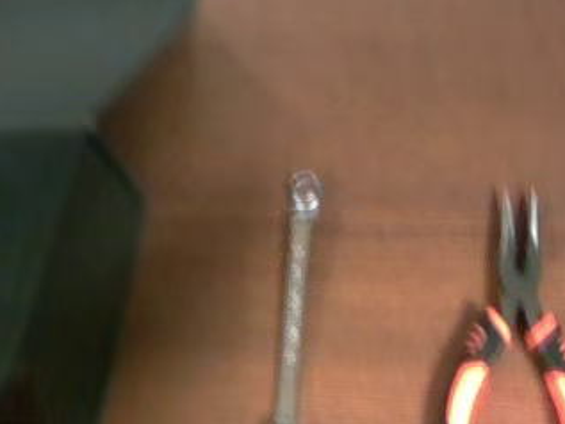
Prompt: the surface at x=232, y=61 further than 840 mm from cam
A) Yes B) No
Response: B

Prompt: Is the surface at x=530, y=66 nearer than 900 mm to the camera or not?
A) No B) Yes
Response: B

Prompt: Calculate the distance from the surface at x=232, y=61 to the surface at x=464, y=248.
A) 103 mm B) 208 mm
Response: B

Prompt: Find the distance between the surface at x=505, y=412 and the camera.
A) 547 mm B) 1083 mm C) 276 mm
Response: C

